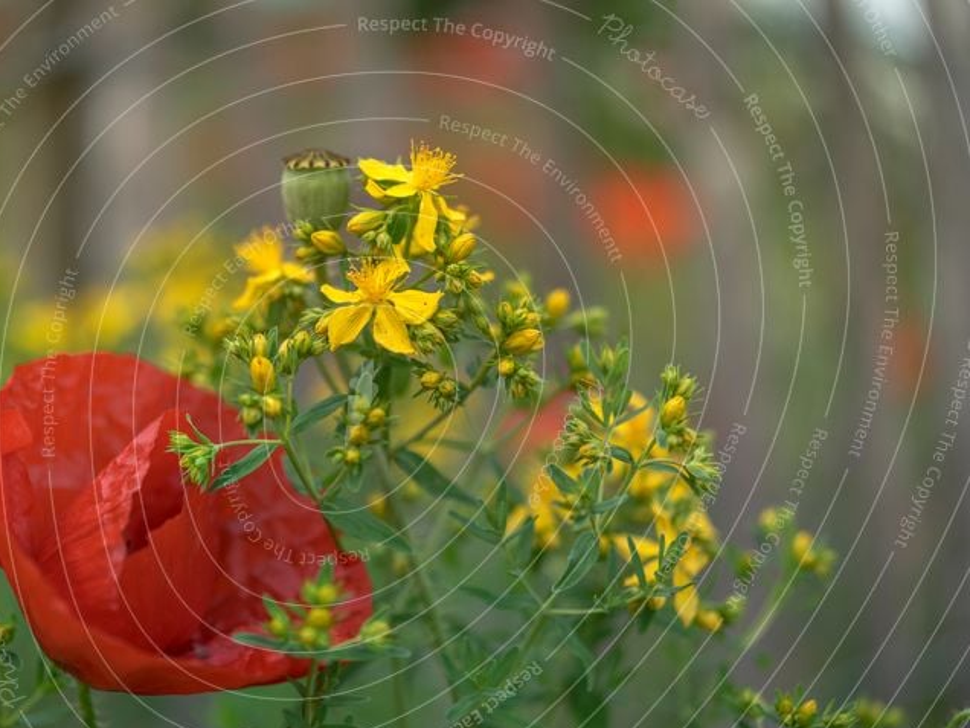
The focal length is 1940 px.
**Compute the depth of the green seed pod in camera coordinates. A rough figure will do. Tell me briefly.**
Somewhere near 339mm.

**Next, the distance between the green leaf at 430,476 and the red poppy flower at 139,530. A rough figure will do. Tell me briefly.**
Around 52mm, point to point.

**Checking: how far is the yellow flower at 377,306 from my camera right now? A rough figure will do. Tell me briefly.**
Roughly 325mm from the viewpoint.

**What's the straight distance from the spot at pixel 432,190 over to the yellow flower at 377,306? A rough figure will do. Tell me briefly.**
Around 24mm.

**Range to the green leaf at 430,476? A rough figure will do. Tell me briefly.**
Approximately 345mm.

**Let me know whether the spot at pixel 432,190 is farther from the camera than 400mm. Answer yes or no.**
No.

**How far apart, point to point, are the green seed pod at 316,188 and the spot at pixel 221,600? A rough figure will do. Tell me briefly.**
That's roughly 74mm.

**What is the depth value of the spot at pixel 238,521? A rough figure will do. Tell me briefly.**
348mm.

